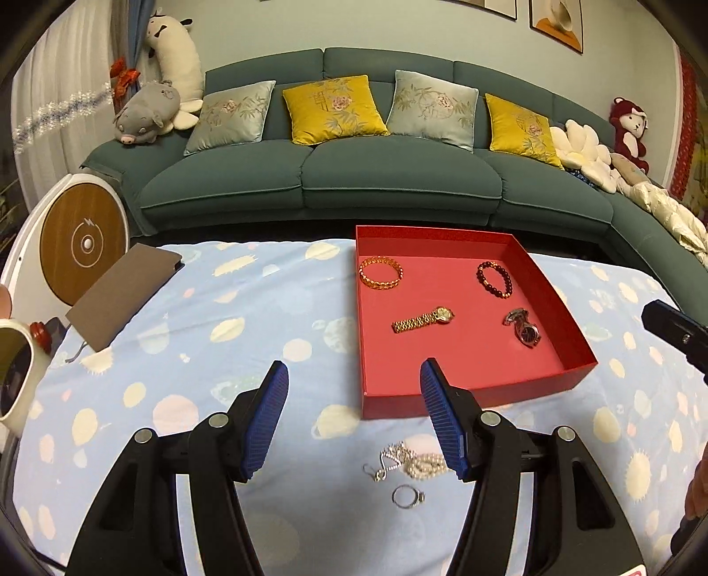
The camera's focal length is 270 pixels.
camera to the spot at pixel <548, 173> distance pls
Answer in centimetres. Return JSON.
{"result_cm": 86.8}
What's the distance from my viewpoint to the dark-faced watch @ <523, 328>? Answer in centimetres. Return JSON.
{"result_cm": 26.9}
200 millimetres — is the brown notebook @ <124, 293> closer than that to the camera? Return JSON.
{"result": false}
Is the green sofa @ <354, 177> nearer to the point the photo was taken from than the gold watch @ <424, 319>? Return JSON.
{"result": false}
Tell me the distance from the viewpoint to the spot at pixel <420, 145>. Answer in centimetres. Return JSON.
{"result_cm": 94.7}
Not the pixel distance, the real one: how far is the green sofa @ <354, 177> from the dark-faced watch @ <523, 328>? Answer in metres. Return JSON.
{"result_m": 0.713}
